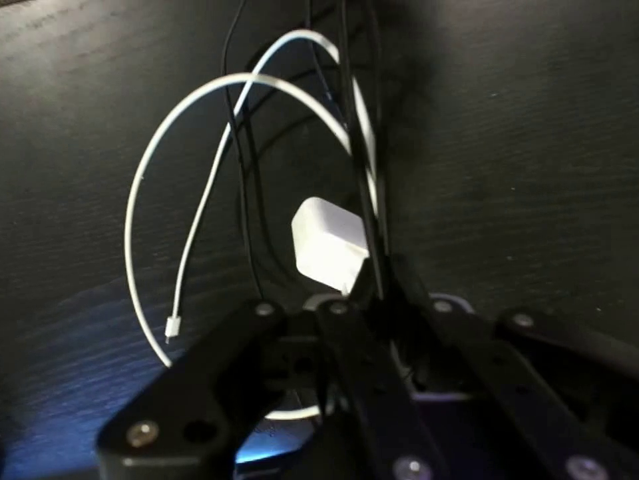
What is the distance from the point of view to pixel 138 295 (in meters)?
0.362

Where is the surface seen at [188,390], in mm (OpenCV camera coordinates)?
(-26, 29, 95)

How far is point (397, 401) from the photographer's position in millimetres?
87

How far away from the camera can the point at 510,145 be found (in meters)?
0.349

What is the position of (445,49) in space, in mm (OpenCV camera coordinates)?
(81, -123, 321)

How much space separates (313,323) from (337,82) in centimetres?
23.5

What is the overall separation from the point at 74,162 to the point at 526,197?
0.319 metres

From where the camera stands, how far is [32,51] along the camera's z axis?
29.6 centimetres

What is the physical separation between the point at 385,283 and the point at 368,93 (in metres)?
0.208

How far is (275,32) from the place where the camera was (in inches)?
12.08

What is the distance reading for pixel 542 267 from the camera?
15.16 inches

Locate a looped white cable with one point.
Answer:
[129, 215]

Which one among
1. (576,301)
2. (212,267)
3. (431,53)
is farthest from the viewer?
(576,301)

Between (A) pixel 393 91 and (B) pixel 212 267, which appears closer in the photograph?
(A) pixel 393 91

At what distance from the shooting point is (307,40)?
1.018ft

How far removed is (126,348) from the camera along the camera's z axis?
37.7 centimetres

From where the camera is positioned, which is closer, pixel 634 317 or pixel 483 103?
pixel 483 103

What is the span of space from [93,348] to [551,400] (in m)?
0.364
